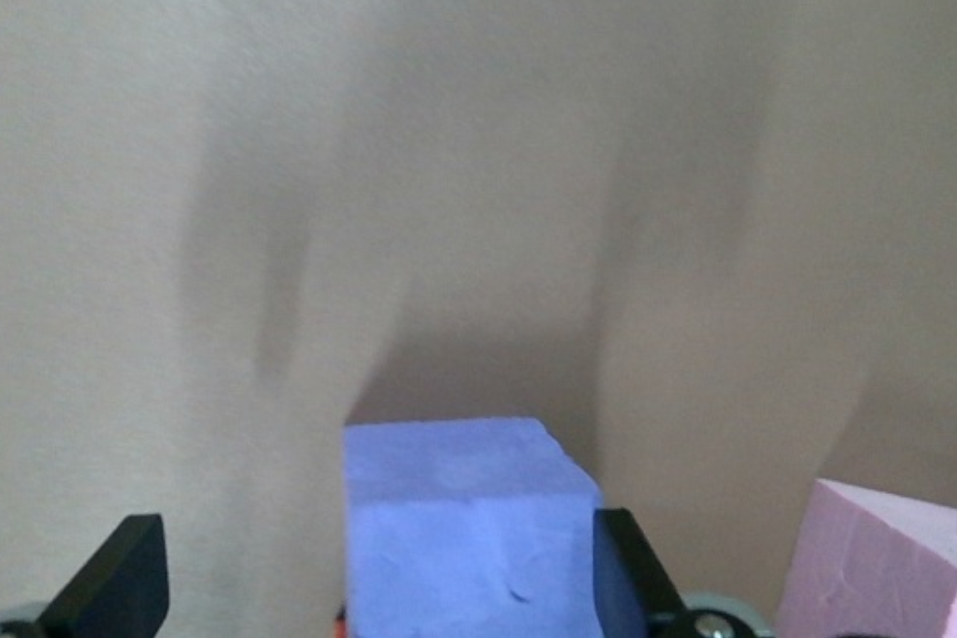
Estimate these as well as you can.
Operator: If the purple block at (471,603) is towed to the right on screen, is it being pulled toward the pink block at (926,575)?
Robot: yes
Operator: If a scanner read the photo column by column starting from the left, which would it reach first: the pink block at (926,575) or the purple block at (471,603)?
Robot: the purple block
